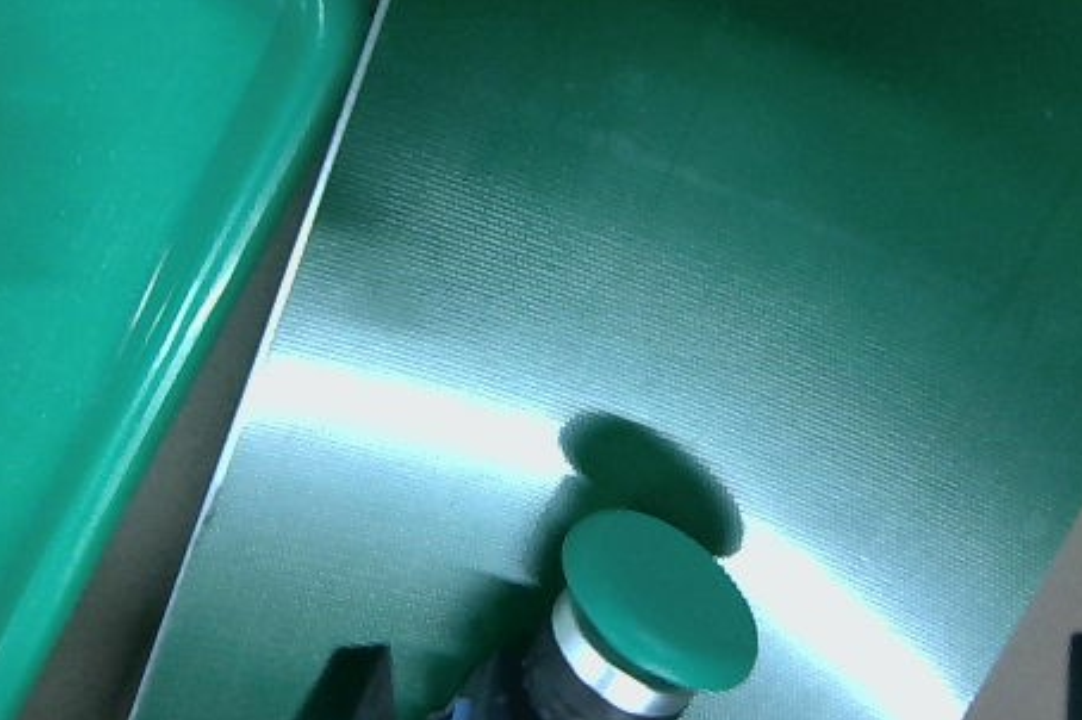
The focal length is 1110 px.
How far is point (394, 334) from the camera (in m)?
0.190
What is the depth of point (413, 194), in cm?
18.4
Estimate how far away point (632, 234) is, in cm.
18.7
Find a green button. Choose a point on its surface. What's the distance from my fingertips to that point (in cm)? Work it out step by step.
Where the fingertips would meet: pixel (722, 664), depth ≈ 16.0 cm
Green button: pixel (649, 587), depth ≈ 19.0 cm
Forward = object depth - fingertip depth = 19.0 - 16.0 = 3.0 cm
Right of the fingertips ≈ -1.0 cm
Down from the fingertips ≈ -0.2 cm
Distance = √(forward² + right² + down²) = √(3.0² + (-1.0)² + (-0.2)²) = 3.2 cm
